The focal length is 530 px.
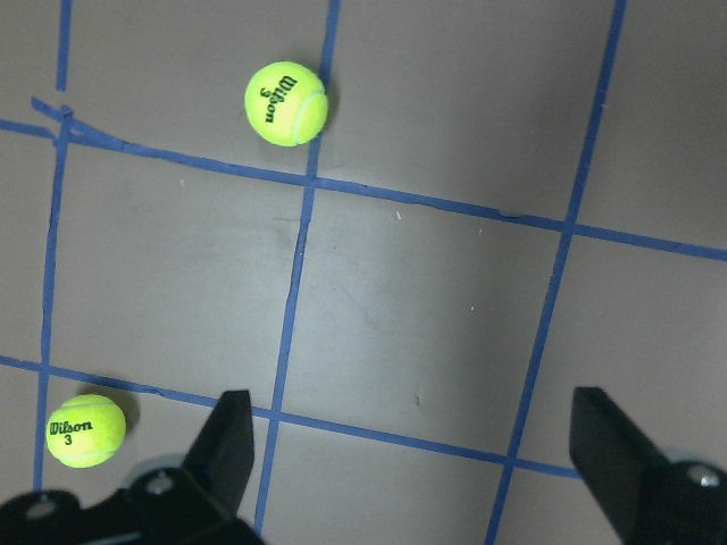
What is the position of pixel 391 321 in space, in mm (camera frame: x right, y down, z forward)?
(18, 49, 510)

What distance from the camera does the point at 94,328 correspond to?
1.727ft

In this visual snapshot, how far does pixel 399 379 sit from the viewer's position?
0.52 metres

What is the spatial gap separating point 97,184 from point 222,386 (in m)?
0.23

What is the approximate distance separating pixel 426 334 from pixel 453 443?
11.7 cm

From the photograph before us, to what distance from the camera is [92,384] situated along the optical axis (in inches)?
21.18

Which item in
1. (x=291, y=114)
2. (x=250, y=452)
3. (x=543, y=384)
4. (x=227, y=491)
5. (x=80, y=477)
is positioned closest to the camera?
(x=227, y=491)

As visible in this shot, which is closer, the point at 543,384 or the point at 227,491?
the point at 227,491

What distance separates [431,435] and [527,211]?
0.780 feet

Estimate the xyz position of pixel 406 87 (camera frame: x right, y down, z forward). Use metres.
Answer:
(0.029, -0.161, 0.468)

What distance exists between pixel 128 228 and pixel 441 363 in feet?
1.07

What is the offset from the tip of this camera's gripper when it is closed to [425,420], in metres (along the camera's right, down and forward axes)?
(0.041, 0.110, 0.368)

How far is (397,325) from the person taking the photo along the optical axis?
20.08 inches

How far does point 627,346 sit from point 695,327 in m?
0.06

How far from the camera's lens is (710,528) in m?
0.08

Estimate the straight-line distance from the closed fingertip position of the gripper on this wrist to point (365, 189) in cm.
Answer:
34.7

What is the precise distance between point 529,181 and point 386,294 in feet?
0.55

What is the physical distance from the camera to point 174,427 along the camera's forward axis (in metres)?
0.54

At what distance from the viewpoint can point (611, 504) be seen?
0.12 m

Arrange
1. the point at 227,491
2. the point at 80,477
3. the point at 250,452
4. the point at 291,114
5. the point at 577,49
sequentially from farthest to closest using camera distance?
the point at 80,477, the point at 577,49, the point at 291,114, the point at 250,452, the point at 227,491

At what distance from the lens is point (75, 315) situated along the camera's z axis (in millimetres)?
525

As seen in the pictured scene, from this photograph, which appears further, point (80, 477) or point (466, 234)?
point (80, 477)

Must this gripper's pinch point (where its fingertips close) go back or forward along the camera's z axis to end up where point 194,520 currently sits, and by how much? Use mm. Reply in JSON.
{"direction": "back", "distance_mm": 73}

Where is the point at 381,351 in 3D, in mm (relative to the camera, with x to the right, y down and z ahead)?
(8, 79, 516)

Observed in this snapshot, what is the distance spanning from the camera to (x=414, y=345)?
513mm

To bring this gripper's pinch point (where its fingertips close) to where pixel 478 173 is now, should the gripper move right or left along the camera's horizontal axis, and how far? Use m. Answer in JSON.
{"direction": "right", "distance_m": 0.084}
